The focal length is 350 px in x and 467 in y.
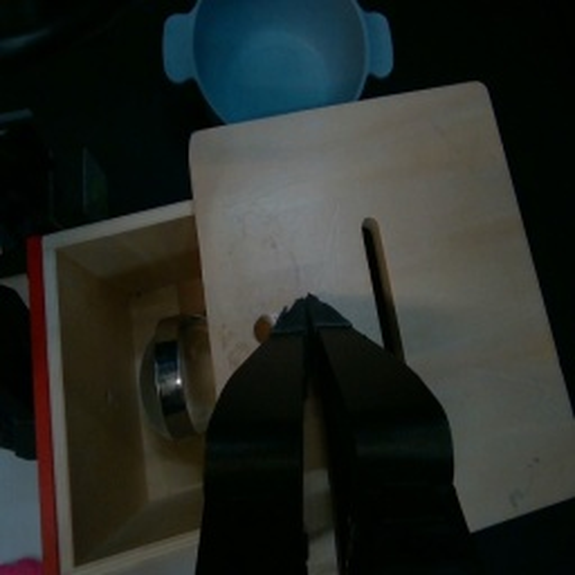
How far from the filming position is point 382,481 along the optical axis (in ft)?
0.232

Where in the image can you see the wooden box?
[427,203]

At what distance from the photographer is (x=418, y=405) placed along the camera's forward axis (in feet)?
0.249

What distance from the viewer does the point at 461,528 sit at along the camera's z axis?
0.066 m

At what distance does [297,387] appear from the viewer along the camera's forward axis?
86 mm

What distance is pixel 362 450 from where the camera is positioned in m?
0.071

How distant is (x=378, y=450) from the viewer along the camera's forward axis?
0.232 ft

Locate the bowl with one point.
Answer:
(275,50)

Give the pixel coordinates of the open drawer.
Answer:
(113, 484)

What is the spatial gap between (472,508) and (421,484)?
8.3cm

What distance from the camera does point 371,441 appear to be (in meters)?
0.071

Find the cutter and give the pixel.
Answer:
(176, 378)

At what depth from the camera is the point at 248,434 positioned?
0.237 ft

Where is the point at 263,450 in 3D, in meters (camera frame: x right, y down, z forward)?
(-0.004, 0.025, 0.071)

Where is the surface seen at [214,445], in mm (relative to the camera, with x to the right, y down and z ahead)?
(-14, 24, 71)
